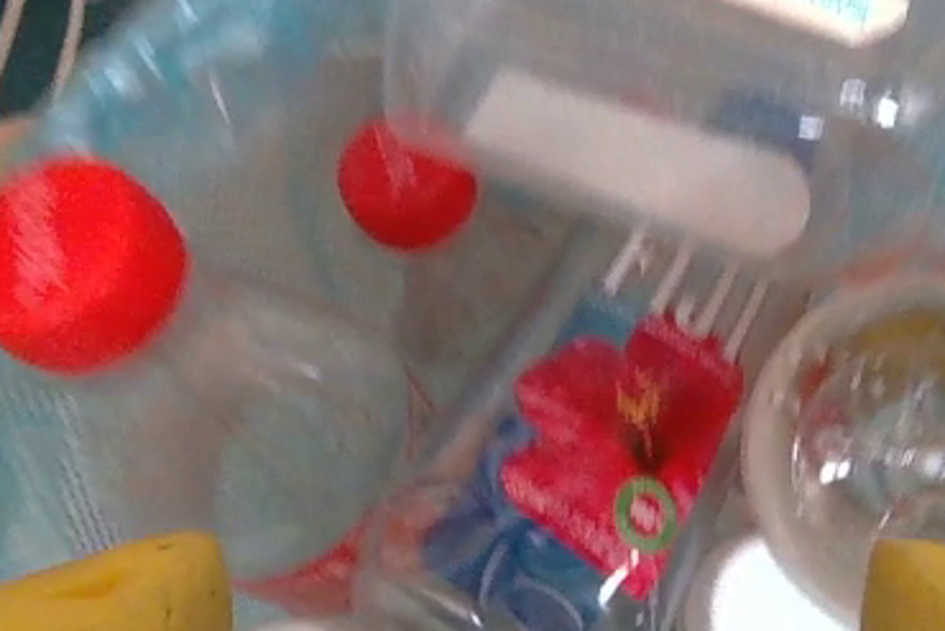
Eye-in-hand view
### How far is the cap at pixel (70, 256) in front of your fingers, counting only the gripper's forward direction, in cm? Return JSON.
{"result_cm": 5.3}

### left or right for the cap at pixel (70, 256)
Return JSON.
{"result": "left"}

